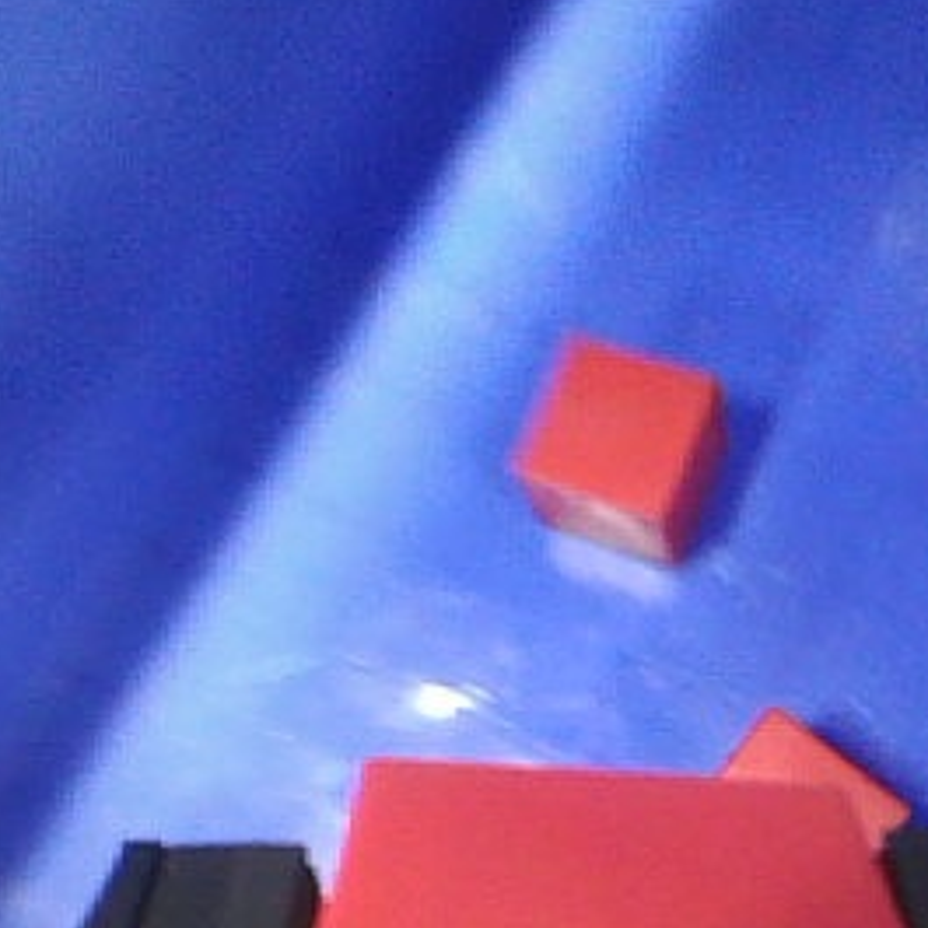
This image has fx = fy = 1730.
Operator: narrower than 2.9 centimeters, the red cube @ (614, 460)? True or false?
Robot: false
Operator: Camera-to-red cube @ (614, 460) range, in cm? Use a full sentence.
Robot: The depth of the red cube @ (614, 460) is 37.2 centimeters.
